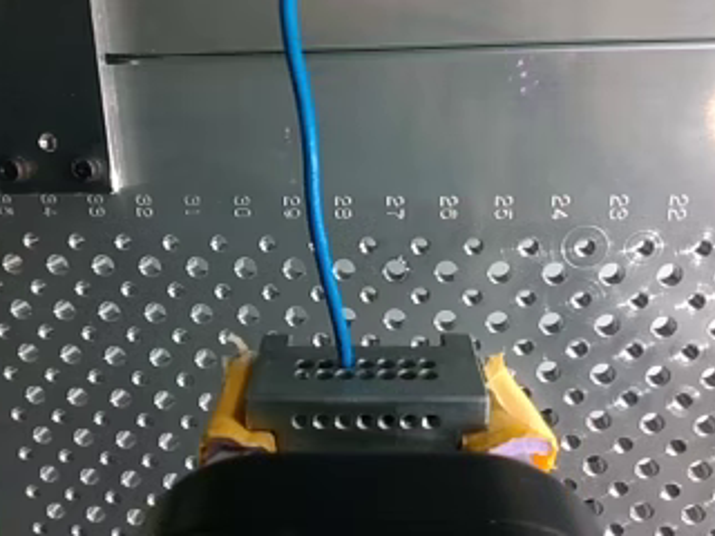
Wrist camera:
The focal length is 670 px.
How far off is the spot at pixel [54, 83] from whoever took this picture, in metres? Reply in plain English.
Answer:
The camera is separated from the spot at pixel [54, 83] by 0.255 m.
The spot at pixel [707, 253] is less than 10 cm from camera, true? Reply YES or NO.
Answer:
NO
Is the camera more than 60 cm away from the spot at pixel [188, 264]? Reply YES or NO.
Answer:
NO
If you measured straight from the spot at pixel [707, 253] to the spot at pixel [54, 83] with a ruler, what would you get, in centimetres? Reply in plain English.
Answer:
The vector from the spot at pixel [707, 253] to the spot at pixel [54, 83] has a length of 24.8 cm.
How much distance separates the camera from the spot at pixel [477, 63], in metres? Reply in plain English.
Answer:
Measured from the camera, the spot at pixel [477, 63] is 0.237 m away.
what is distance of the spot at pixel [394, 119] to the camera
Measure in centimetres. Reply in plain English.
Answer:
The spot at pixel [394, 119] appears at a camera distance of 24.6 cm.
